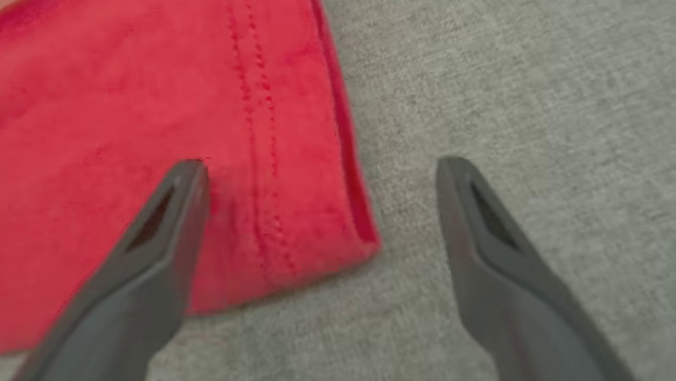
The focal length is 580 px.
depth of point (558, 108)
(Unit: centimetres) Estimated at 11.8 centimetres.
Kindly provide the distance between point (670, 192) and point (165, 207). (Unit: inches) That's roughly 3.5 inches.
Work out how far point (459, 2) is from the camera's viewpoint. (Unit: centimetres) About 13.1 centimetres.
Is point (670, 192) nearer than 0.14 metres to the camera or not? Yes
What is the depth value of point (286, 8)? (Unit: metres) 0.121 metres or so.
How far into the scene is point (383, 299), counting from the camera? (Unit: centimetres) About 11.0 centimetres from the camera.
